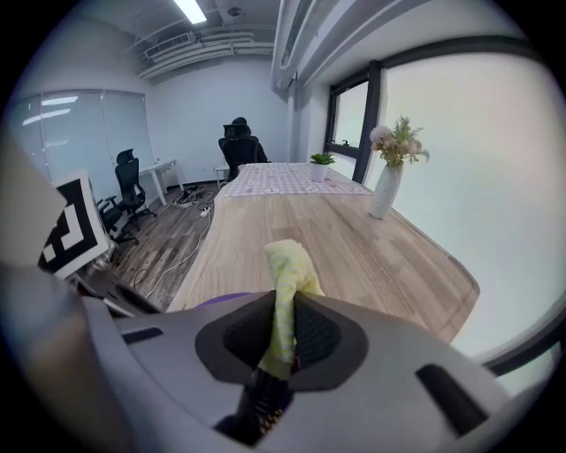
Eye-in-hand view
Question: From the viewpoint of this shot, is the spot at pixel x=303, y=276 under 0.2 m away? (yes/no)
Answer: Yes.

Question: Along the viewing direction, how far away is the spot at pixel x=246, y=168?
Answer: Roughly 98.9 cm.

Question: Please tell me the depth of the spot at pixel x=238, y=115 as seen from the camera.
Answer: Around 220.5 cm.

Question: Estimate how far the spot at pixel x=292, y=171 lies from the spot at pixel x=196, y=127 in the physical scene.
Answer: Straight line: 290.5 cm.

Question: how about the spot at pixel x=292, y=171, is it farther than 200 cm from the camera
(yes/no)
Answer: No.

